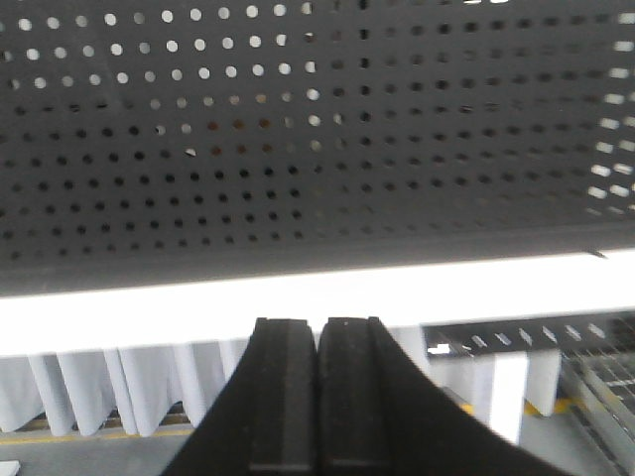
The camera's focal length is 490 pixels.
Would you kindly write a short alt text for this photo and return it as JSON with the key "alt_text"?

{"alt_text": "Gripper's view of a dark, spotted surface above a bright white band, with pale upright shapes underneath"}

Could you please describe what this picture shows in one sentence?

A dark surface dotted with rows of small light spots sits above a bright white horizontal band, with pale upright shapes below it and a dark gripper at the bottom edge.

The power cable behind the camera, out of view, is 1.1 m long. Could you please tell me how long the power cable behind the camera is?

The power cable is 1.1 m long.

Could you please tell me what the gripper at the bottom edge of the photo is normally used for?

Grasping and holding objects

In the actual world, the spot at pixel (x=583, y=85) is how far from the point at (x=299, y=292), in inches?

9.0

